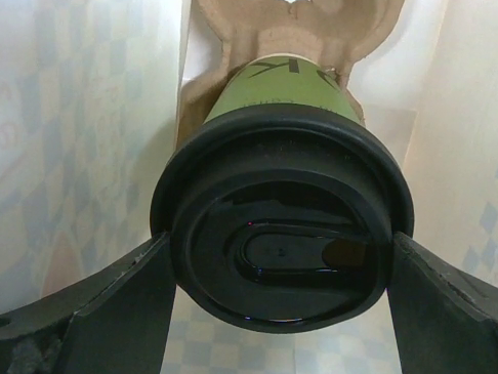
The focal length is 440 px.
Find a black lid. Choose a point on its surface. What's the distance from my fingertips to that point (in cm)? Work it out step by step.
Where the fingertips would meet: pixel (280, 241), depth ≈ 14.9 cm
Black lid: pixel (283, 197), depth ≈ 13.4 cm
Ahead = object depth - fingertip depth = 13.4 - 14.9 = -1.5 cm
Right of the fingertips ≈ 0.1 cm
Down from the fingertips ≈ -1.5 cm
Straight-line distance = sqrt(ahead^2 + right^2 + down^2) = sqrt((-1.5)^2 + 0.1^2 + (-1.5)^2) = 2.1 cm
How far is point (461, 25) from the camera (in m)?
0.268
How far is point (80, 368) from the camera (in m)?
0.080
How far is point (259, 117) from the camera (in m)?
0.131
